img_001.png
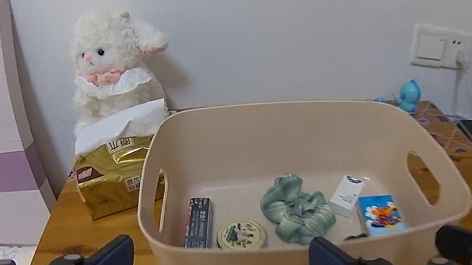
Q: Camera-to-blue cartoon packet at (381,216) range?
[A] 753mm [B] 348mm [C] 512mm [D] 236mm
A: [B]
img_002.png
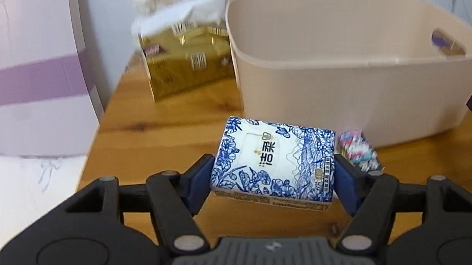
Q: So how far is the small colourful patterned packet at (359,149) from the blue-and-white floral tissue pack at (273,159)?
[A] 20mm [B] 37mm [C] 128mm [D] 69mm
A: [C]
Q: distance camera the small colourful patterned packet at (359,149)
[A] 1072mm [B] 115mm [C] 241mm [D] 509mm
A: [C]
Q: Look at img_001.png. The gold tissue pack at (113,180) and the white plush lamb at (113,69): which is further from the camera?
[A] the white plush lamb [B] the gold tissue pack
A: [A]
